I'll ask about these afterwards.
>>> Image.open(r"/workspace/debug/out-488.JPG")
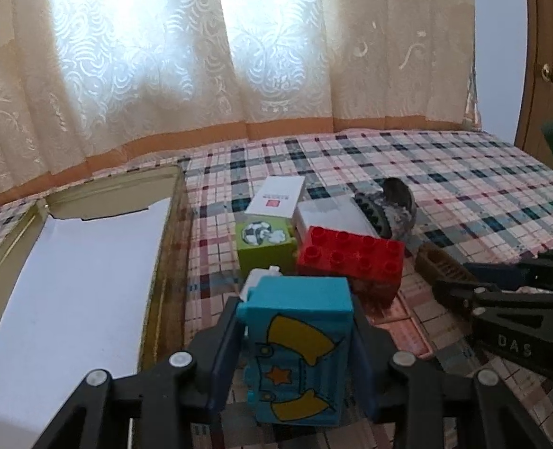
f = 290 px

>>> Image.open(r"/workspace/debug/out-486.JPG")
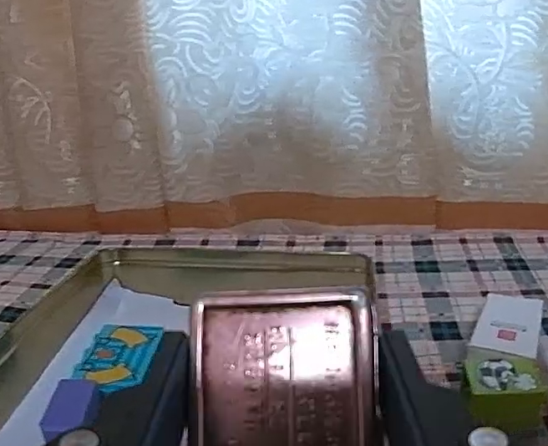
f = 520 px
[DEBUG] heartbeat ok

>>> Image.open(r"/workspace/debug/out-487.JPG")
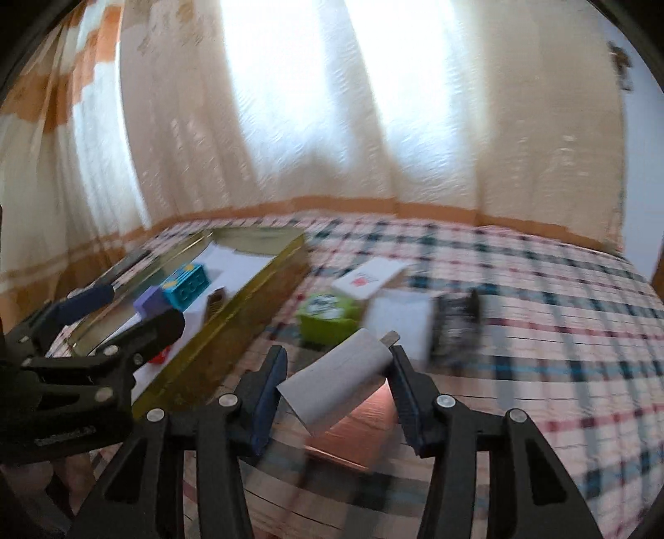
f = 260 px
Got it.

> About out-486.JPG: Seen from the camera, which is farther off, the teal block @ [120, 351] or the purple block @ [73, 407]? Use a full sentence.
Out of the teal block @ [120, 351] and the purple block @ [73, 407], the one further from the camera is the teal block.
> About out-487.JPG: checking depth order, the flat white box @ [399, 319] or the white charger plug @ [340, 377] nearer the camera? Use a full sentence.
Between the flat white box @ [399, 319] and the white charger plug @ [340, 377], the one that comes first in depth is the white charger plug.
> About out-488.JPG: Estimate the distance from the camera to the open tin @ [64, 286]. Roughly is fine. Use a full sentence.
In camera coordinates, the open tin @ [64, 286] has a depth of 8 inches.
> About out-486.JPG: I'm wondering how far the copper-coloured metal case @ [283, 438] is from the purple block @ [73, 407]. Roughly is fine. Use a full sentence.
The purple block @ [73, 407] and the copper-coloured metal case @ [283, 438] sit about 6 inches from each other.
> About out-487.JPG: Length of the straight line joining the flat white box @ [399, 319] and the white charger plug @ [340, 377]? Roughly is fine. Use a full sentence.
The 3D distance between the flat white box @ [399, 319] and the white charger plug @ [340, 377] comes to 5 inches.
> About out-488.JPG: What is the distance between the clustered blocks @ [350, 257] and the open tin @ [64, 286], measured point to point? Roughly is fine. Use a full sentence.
The Euclidean distance from the clustered blocks @ [350, 257] to the open tin @ [64, 286] measures 10 inches.
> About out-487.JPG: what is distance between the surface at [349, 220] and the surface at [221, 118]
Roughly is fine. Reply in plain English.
Straight-line distance, the surface at [349, 220] to the surface at [221, 118]: 13 inches.
